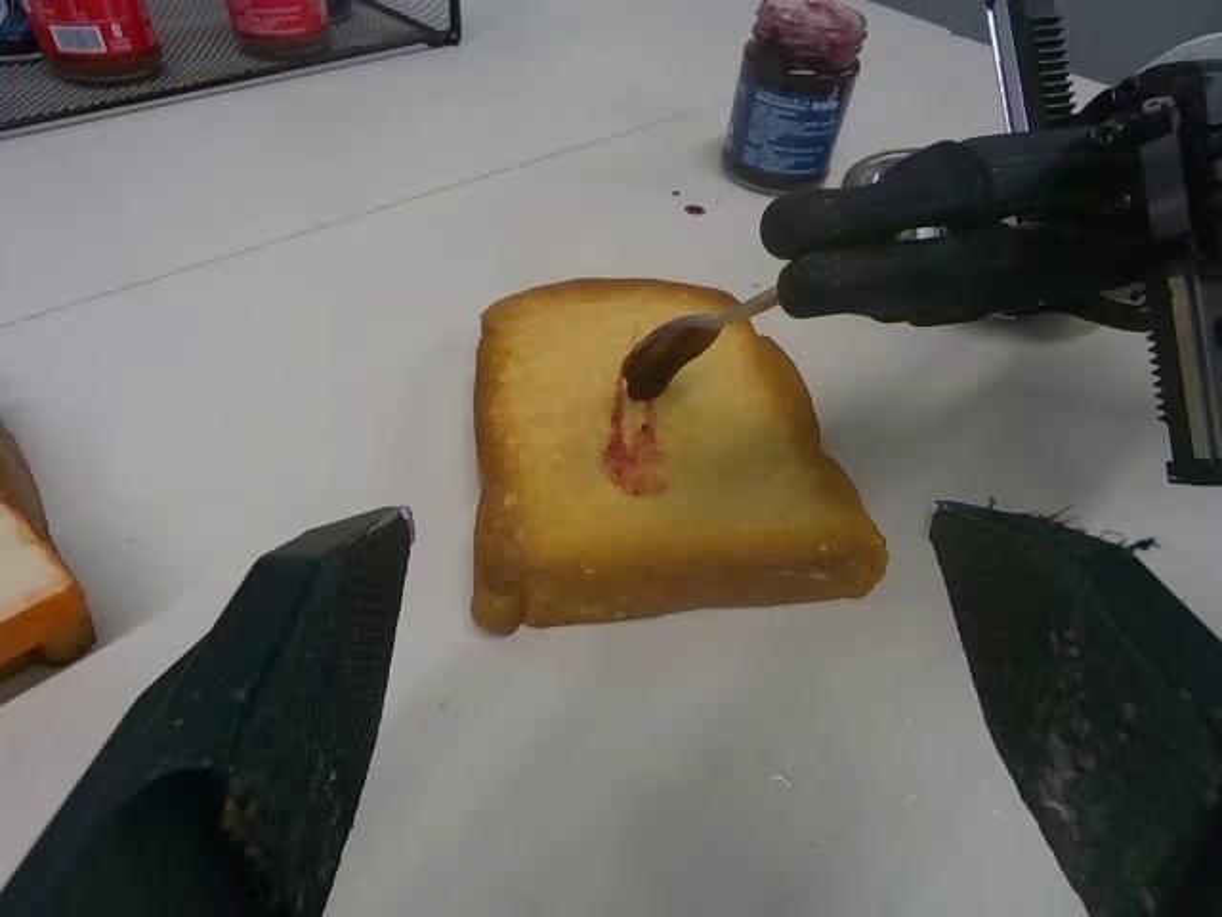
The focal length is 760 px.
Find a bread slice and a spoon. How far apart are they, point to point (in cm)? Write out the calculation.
Bread slice: pixel (671, 461), depth: about 22.6 cm
Spoon: pixel (701, 333), depth: about 22.8 cm
Gap in the image plane: about 4.0 cm
Depth gap = 22.8 - 22.6 = 0.2 cm
Distance = sqrt(gap in the image plane^2 + depth gap^2) = sqrt(4.0^2 + 0.2^2) = 4.0 cm
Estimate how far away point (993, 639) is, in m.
0.085
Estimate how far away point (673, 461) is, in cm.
22.7
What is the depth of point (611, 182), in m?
0.376
